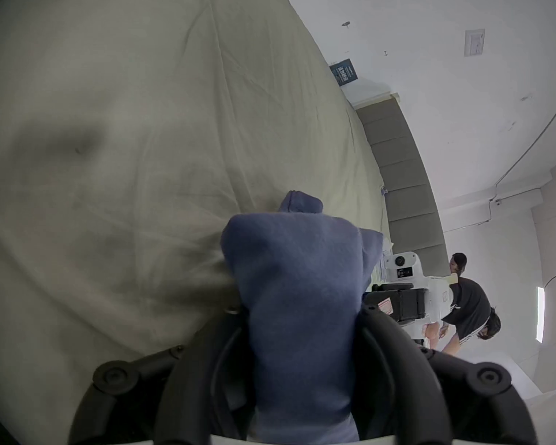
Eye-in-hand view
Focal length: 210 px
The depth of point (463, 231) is 110.7 inches.
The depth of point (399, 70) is 35.5 inches.
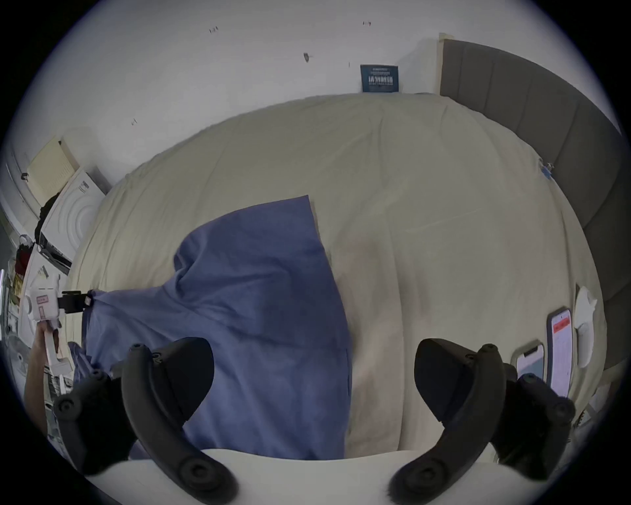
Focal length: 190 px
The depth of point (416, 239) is 7.2 inches.
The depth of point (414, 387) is 4.6 inches.
